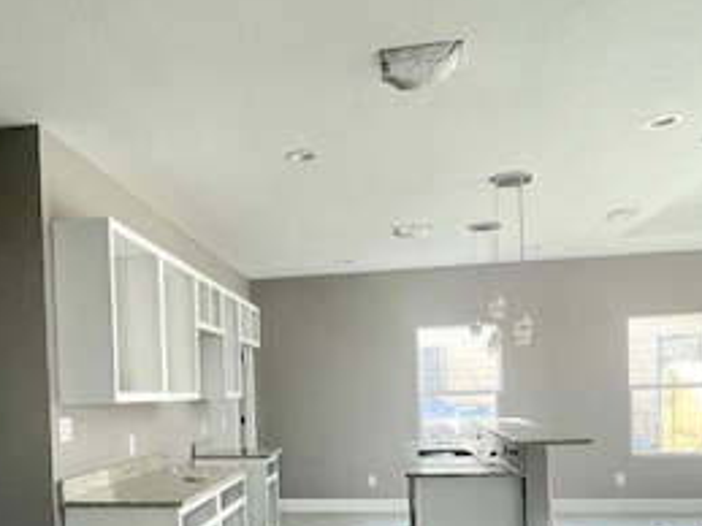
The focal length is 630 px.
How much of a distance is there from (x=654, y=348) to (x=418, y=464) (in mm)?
4121

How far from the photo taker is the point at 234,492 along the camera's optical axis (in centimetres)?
414

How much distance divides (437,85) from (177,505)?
2.18m

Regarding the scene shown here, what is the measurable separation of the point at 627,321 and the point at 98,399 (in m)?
6.07

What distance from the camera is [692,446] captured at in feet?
23.2

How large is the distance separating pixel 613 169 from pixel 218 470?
3.26 metres

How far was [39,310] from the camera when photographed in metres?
2.81

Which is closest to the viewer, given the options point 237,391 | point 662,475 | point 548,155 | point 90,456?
point 90,456

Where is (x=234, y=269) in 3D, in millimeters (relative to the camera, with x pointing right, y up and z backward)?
(-1287, -141, -6756)

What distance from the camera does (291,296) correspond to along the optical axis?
7511 mm

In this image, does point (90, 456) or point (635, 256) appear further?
point (635, 256)

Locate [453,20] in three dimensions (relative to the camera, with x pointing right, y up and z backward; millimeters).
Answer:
(314, 776, -2524)

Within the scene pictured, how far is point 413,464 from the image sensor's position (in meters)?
4.26

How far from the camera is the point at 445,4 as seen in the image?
242 centimetres

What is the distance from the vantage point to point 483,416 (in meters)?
7.20

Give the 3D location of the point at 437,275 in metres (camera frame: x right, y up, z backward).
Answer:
(0.89, -0.25, -7.46)

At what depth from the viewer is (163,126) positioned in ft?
10.4

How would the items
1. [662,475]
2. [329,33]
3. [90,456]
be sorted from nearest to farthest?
[329,33] → [90,456] → [662,475]

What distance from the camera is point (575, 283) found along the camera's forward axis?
7433 mm

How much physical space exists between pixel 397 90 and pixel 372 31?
0.49m

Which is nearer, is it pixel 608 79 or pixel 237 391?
pixel 608 79

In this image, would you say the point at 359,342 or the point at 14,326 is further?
the point at 359,342

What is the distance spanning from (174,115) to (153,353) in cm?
117
